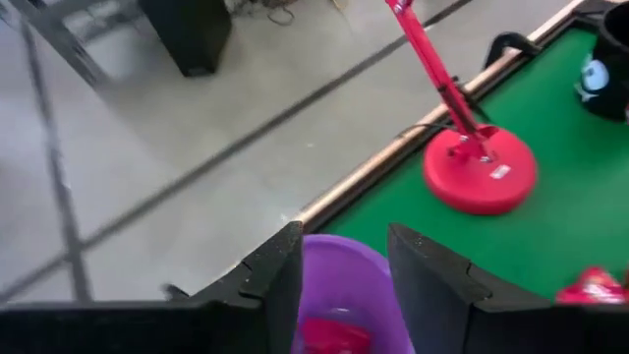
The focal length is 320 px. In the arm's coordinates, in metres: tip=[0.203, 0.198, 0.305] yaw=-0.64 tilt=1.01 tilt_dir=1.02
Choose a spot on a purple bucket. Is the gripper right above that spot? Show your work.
Purple bucket: pixel (348, 293)
Going straight down, the gripper lands: below the image
Gap right in the image ≈ -0.017 m
Gap up in the image ≈ 0.065 m
Image right, in the arm's axes = (cos(yaw), sin(yaw)) = (cos(-0.64), sin(-0.64)) = (0.802, -0.597)
Image up, in the arm's axes = (-sin(yaw), cos(yaw)) = (0.597, 0.802)
Move = gap right × image right + gap up × image up = -0.017 × (0.802, -0.597) + 0.065 × (0.597, 0.802) = (0.025, 0.062) m
New position = tip + move = (0.203, 0.198) + (0.025, 0.062) = (0.228, 0.260) m
Distance to move = √(0.025² + 0.062²) = 0.067 m
Lined up (within 0.02 m)? 0.067 ≥ 0.02, so no
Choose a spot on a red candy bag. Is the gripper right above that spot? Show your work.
Red candy bag: pixel (597, 289)
Going straight down, the gripper lands: below the image
Gap right in the image ≈ 0.255 m
Gap up in the image ≈ 0.065 m
Image right, in the arm's axes = (cos(yaw), sin(yaw)) = (cos(-0.64), sin(-0.64)) = (0.802, -0.597)
Image up, in the arm's axes = (-sin(yaw), cos(yaw)) = (0.597, 0.802)
Move = gap right × image right + gap up × image up = 0.255 × (0.802, -0.597) + 0.065 × (0.597, 0.802) = (0.243, -0.100) m
New position = tip + move = (0.203, 0.198) + (0.243, -0.100) = (0.446, 0.098) m
Distance to move = √(0.243² + (-0.100)²) = 0.263 m
Lined up (within 0.02 m)? 0.263 ≥ 0.02, so no
